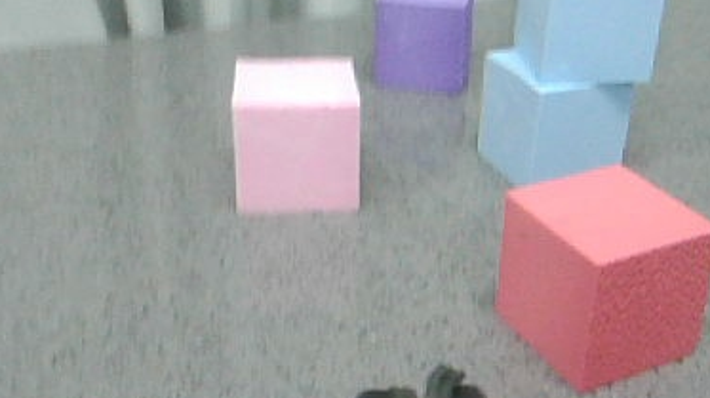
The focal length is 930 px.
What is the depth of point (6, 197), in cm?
48.3
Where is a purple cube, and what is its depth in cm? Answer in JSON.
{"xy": [423, 12], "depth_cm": 60.0}
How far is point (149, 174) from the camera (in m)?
0.509
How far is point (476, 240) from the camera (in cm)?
46.1
